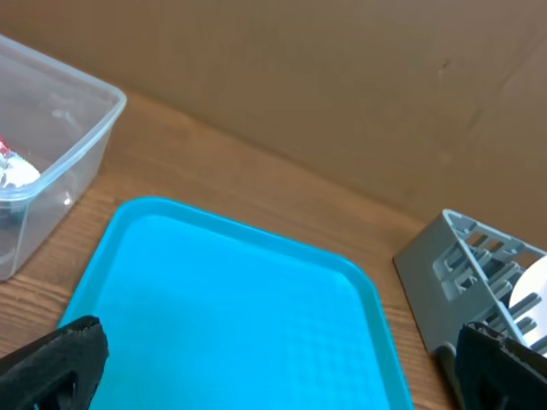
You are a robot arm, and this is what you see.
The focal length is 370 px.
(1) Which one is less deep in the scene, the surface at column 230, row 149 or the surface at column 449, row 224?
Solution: The surface at column 449, row 224 is in front.
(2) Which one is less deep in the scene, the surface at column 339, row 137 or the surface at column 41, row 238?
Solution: The surface at column 41, row 238 is in front.
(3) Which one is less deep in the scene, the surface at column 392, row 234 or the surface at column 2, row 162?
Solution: The surface at column 2, row 162 is in front.
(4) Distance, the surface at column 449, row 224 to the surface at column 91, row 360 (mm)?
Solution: About 463 mm, straight-line.
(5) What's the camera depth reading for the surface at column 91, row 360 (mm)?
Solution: Roughly 90 mm.
